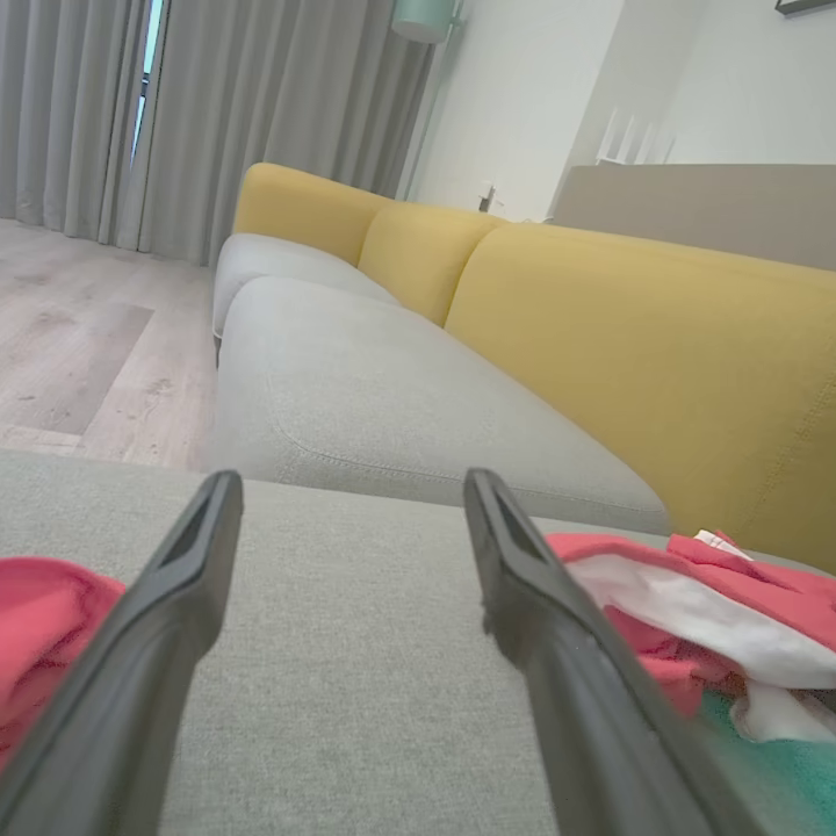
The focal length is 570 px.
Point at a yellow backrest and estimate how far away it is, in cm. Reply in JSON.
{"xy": [773, 381], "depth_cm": 69.5}
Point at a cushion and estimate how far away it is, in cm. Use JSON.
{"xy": [366, 408], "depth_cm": 68.3}
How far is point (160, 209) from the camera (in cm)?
322.8
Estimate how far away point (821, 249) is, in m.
0.973
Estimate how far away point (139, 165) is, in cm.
311.4
